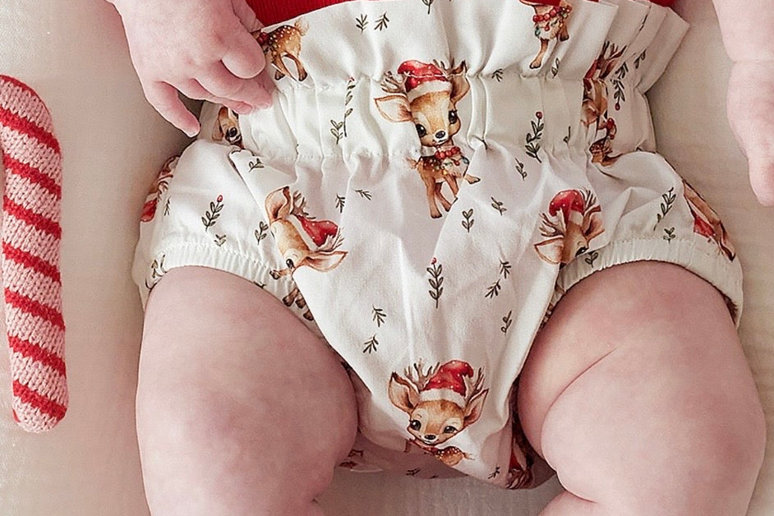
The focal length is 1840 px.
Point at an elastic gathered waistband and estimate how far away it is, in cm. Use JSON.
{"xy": [453, 71], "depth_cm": 64.7}
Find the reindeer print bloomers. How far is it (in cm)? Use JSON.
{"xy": [442, 202], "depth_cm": 64.4}
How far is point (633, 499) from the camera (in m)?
0.616
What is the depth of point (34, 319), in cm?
62.4
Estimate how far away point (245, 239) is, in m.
0.638
